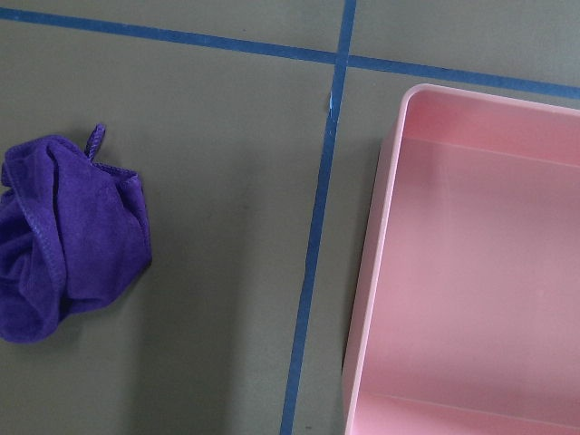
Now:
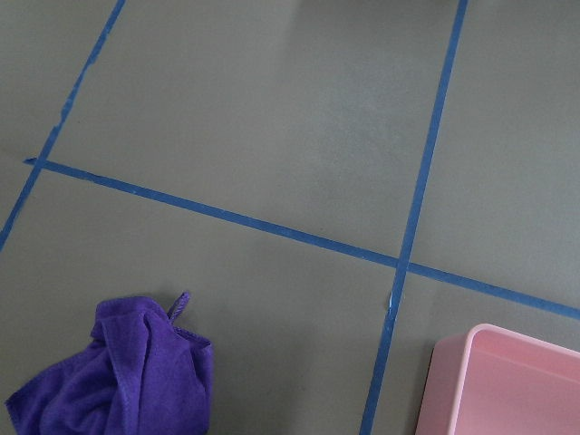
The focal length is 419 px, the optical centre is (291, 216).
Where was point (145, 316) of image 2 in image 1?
[48, 148]
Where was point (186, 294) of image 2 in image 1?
[100, 126]
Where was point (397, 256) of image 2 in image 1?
[335, 49]
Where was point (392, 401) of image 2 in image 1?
[341, 207]
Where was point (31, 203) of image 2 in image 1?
out of view
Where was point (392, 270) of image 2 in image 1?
[330, 67]
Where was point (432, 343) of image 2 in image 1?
[379, 140]
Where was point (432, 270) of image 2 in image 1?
[376, 61]
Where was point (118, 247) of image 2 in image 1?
[13, 86]
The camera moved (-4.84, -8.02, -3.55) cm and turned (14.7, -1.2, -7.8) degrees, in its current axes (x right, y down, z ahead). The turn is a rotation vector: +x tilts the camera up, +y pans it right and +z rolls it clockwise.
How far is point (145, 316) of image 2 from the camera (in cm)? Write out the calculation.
In image 1: (48, 148)
Lens distortion: small
Without the rotation = (48, 148) rotated by (-14.7, 1.2, 7.8) degrees = (68, 225)
Disparity in y = 225 - 316 = -91 px
Pixels from centre = 225 - 216 = 9 px
Depth = (focal length * move down - pixels from centre * move ahead) / disparity = (419 * (-8.02) - 9 * (-3.55)) / (-91) = (-3360.38 - (-31.95)) / (-91) = -3328.43 / (-91) = 36.6 cm
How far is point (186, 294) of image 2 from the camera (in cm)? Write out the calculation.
In image 1: (100, 126)
Lens distortion: small
Without the rotation = (100, 126) rotated by (-14.7, 1.2, 7.8) degrees = (122, 211)
Disparity in y = 211 - 294 = -83 px
Pixels from centre = 211 - 216 = -5 px
Depth = (focal length * move down - pixels from centre * move ahead) / disparity = (419 * (-8.02) - (-5) * (-3.55)) / (-83) = (-3360.38 - 17.75) / (-83) = -3378.13 / (-83) = 40.7 cm
